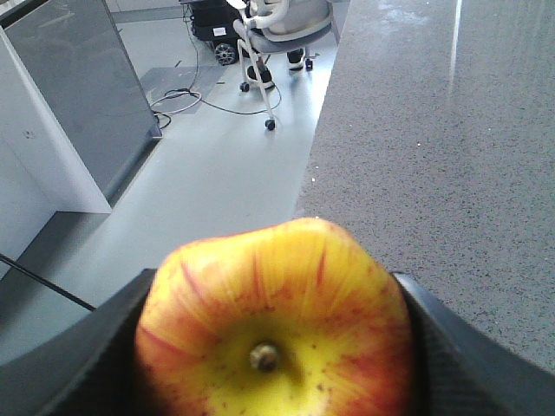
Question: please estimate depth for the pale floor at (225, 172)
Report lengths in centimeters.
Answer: around 216.9 cm

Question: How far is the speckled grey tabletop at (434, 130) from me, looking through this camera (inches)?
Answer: around 29.5 in

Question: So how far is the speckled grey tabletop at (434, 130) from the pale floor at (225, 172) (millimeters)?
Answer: around 1515 mm

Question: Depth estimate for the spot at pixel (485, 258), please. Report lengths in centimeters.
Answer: around 53.9 cm

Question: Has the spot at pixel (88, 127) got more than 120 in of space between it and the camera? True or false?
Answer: false

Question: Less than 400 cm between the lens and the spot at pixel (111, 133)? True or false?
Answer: true

